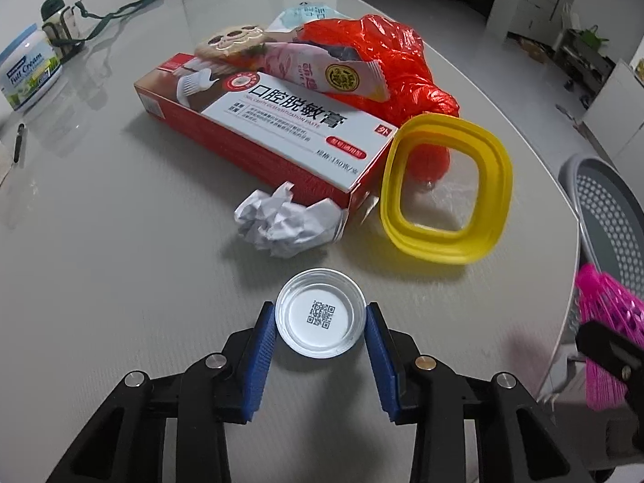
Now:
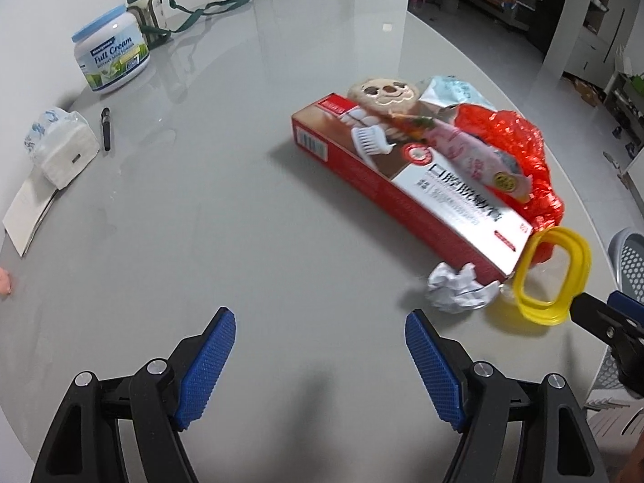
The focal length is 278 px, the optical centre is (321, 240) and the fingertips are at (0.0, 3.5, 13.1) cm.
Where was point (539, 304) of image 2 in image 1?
[437, 235]
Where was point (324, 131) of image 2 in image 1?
[154, 88]
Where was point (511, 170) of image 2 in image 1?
[342, 59]
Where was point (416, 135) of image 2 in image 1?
[253, 67]
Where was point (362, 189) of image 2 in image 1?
[194, 137]
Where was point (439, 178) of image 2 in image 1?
[260, 97]
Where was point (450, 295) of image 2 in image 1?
[260, 229]
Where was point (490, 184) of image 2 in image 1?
[328, 88]
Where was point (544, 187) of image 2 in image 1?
[416, 80]
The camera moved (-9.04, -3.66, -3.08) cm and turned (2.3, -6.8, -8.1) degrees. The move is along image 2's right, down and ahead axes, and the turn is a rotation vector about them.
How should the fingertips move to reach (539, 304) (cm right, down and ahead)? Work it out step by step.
Match in image 1: (437, 235)
Lens distortion: too large to triangulate
Depth by eye: about 16.0 cm
Right of the camera: about 16.7 cm
Down from the camera: about 4.9 cm
Offset = (right, down, depth) - fingertips = (16.7, 4.9, 16.0) - (0.0, 3.5, 13.1) = (16.7, 1.4, 2.9) cm
Between the fingers? no
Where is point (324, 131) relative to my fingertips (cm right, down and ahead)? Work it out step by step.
Match in image 1: (154, 88)
Lens distortion: too large to triangulate
Depth by eye: about 20.7 cm
Right of the camera: about 0.3 cm
Down from the camera: about -8.6 cm
Offset = (right, down, depth) - fingertips = (0.3, -8.6, 20.7) - (0.0, 3.5, 13.1) = (0.3, -12.1, 7.6) cm
Between the fingers? no
